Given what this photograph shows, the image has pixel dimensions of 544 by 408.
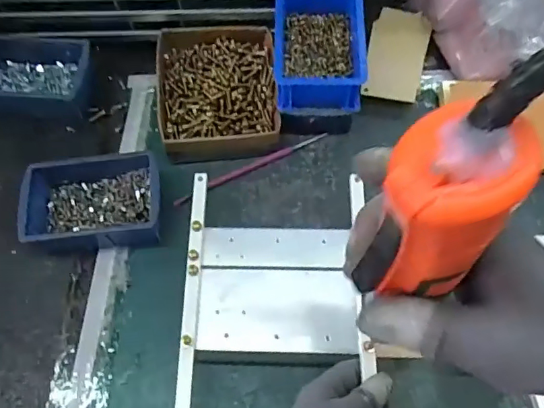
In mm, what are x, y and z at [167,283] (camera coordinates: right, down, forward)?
(-111, 85, 531)

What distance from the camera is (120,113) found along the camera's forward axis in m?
0.659

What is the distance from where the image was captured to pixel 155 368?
0.499 meters

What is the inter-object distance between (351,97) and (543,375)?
386 mm

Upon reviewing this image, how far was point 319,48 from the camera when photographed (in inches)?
23.87

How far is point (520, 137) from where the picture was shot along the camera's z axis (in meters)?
0.152

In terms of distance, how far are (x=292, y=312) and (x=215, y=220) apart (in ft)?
0.512

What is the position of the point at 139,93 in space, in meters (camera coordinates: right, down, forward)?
(-0.177, -0.147, 0.668)

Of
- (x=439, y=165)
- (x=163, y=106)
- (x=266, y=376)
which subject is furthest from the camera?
(x=163, y=106)

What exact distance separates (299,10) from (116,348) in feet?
1.464

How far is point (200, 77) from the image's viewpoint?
0.633 metres

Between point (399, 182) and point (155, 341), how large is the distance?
0.411 m

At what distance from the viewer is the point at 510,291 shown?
0.218m

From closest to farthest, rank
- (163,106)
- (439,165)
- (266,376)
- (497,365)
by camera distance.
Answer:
(439,165)
(497,365)
(266,376)
(163,106)

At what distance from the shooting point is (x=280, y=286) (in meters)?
0.479

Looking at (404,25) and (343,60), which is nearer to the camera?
(343,60)

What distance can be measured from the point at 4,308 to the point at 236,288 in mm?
259

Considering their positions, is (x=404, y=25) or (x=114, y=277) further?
(x=404, y=25)

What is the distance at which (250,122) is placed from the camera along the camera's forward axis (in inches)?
23.91

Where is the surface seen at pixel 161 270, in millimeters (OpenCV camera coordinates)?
(-118, 71, 539)

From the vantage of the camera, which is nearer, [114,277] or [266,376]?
[266,376]

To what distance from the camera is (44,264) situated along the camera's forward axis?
1.815 ft

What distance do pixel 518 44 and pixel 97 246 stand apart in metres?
0.553
